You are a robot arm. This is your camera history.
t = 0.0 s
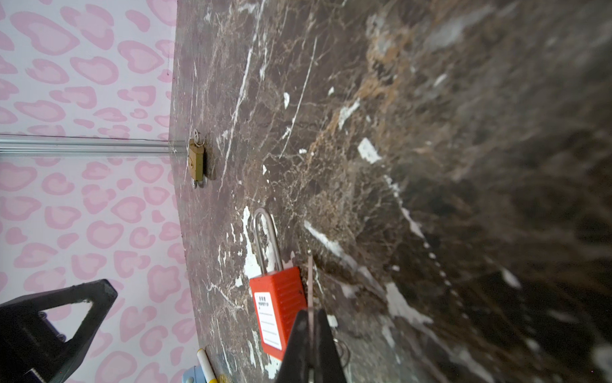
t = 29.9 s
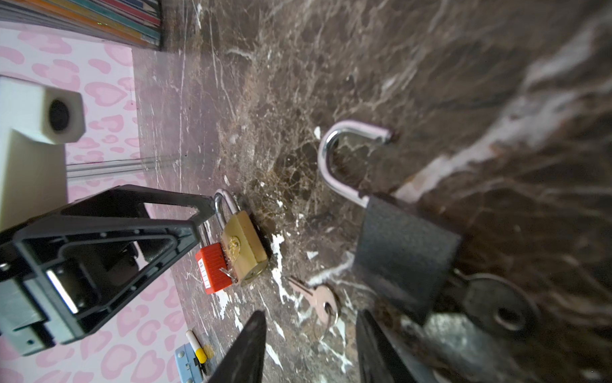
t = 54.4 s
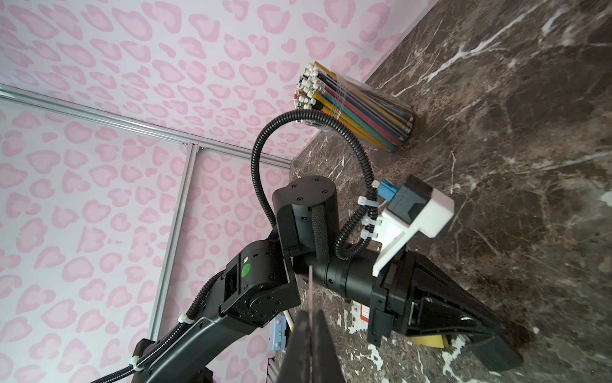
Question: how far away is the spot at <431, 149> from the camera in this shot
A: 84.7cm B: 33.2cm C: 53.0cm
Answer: B: 33.2cm

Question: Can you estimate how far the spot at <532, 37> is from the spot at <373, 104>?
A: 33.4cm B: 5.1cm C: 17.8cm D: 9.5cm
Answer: C: 17.8cm

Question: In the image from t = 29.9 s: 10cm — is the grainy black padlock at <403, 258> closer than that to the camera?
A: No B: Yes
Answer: B: Yes

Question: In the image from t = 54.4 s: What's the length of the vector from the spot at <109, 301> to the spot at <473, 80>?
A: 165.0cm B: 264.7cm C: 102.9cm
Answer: C: 102.9cm

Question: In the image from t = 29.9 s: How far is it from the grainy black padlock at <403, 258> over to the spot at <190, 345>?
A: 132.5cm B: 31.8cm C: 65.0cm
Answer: C: 65.0cm

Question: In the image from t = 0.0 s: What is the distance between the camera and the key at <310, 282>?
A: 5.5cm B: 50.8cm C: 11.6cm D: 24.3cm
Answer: C: 11.6cm

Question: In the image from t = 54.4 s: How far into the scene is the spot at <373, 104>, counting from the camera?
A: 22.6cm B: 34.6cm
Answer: B: 34.6cm

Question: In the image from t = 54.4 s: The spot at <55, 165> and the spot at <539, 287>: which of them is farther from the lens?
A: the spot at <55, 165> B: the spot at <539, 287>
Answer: A: the spot at <55, 165>

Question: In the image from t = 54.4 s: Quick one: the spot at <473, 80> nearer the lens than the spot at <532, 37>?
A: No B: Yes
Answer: A: No

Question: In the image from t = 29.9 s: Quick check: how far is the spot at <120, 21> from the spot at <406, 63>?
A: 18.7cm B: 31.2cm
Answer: B: 31.2cm

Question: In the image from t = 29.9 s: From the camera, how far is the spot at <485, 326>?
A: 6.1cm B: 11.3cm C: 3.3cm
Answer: A: 6.1cm

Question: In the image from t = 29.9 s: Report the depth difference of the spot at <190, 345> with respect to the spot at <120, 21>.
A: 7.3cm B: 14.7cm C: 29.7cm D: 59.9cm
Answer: C: 29.7cm

